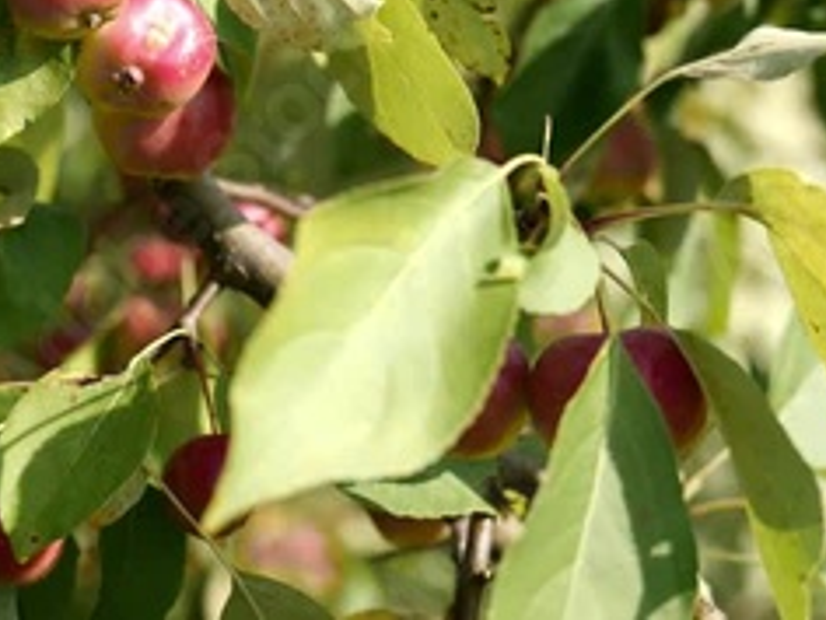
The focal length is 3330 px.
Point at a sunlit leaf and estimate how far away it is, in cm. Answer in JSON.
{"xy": [372, 338], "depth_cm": 48.3}
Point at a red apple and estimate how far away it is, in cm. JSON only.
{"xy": [645, 362], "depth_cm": 57.3}
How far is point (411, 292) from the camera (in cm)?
49.4
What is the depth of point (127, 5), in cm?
56.2
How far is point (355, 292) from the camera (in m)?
0.49
